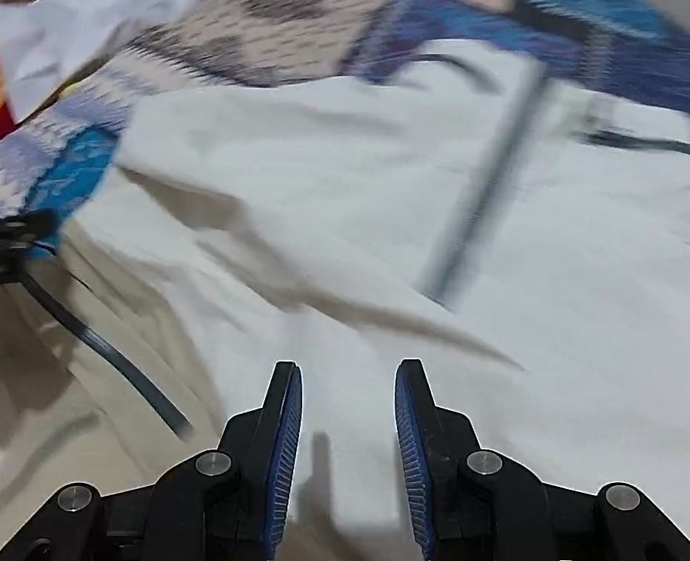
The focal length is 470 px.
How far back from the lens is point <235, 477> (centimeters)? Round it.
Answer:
7 cm
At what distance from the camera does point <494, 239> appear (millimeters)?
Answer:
209 mm
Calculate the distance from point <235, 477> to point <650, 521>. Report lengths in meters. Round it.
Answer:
0.07 m
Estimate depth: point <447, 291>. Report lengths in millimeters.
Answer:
206 mm
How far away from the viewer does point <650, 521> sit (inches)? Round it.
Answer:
2 in
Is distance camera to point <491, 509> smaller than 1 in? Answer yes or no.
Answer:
no
